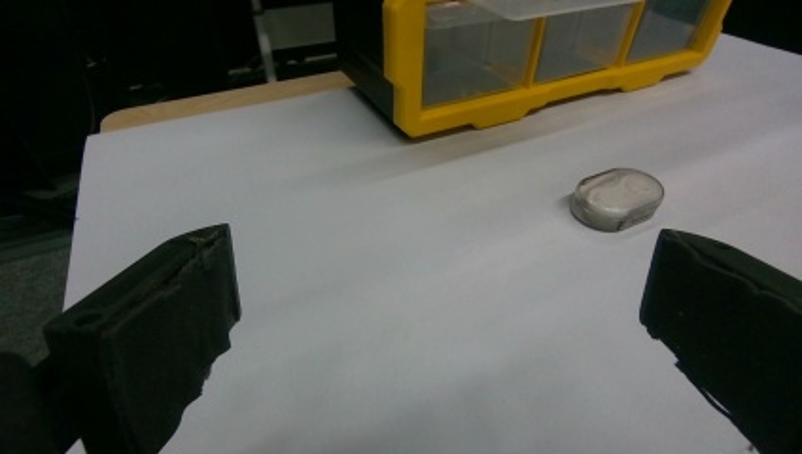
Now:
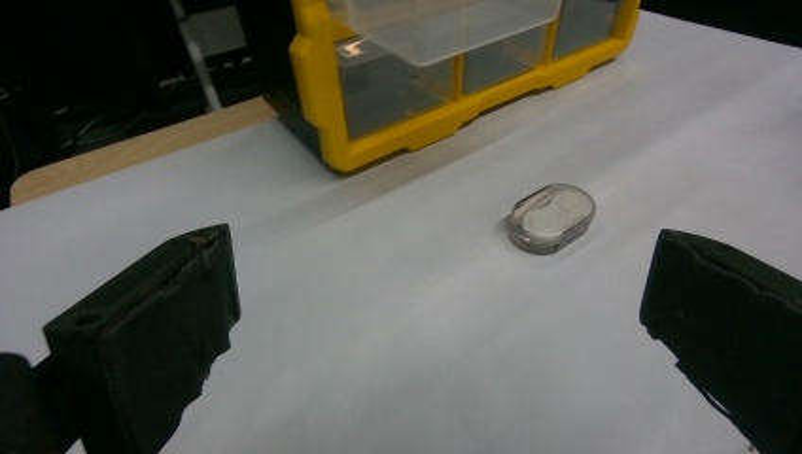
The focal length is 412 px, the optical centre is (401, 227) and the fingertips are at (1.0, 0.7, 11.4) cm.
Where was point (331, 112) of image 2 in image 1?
[411, 72]
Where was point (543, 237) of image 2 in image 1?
[608, 211]
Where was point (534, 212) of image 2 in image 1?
[600, 189]
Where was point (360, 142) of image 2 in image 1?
[430, 110]
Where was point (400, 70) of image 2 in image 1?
[472, 56]
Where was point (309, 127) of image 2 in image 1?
[385, 86]
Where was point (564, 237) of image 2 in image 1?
[629, 216]
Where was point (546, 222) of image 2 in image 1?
[612, 199]
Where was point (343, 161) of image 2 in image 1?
[412, 125]
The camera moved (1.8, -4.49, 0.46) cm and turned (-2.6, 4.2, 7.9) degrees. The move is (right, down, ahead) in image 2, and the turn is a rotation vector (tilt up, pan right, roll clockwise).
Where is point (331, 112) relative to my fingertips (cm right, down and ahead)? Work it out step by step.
In image 1: (411, 72)
Lens distortion: small
Corrected for the turn = (411, 72) rotated by (2.6, -4.2, -7.9) degrees = (358, 52)
Shift in y = 52 - 112 = -60 px
Pixels from centre = 52 - 227 = -175 px
Depth = (focal length × move down - pixels from centre × move ahead) / shift = (412 × (-4.49) - (-175) × 0.46) / (-60) = (-1849.88 - (-80.5)) / (-60) = -1769.38 / (-60) = 29.5 cm
Right of the camera = (x - centre x) × depth / focal length = (331 - 401) × 29.5 / 412 = -5.0 cm
Down from the camera = (y - centre y) × depth / focal length = (112 - 227) × 29.5 / 412 = -8.2 cm
Offset = (right, down, depth) - fingertips = (-5.0, -8.2, 29.5) - (1.0, 0.7, 11.4) = (-6.0, -8.9, 18.1) cm
Is that point where the fingertips would close? no
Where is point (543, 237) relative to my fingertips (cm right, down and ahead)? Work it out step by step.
In image 1: (608, 211)
Lens distortion: small
Corrected for the turn = (608, 211) rotated by (2.6, -4.2, -7.9) degrees = (567, 168)
Shift in y = 168 - 237 = -69 px
Pixels from centre = 168 - 227 = -59 px
Depth = (focal length × move down - pixels from centre × move ahead) / shift = (412 × (-4.49) - (-59) × 0.46) / (-69) = (-1849.88 - (-27.14)) / (-69) = -1822.74 / (-69) = 26.4 cm
Right of the camera = (x - centre x) × depth / focal length = (543 - 401) × 26.4 / 412 = 9.1 cm
Down from the camera = (y - centre y) × depth / focal length = (237 - 227) × 26.4 / 412 = 0.6 cm
Offset = (right, down, depth) - fingertips = (9.1, 0.6, 26.4) - (1.0, 0.7, 11.4) = (8.1, -0.1, 15.0) cm
Is that point where the fingertips would close? no
